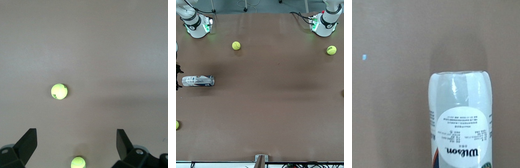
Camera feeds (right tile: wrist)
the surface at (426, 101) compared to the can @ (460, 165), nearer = can @ (460, 165)
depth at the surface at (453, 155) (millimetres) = 260
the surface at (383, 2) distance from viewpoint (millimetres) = 304
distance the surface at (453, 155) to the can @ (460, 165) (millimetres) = 14
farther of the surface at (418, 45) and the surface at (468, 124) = surface at (418, 45)
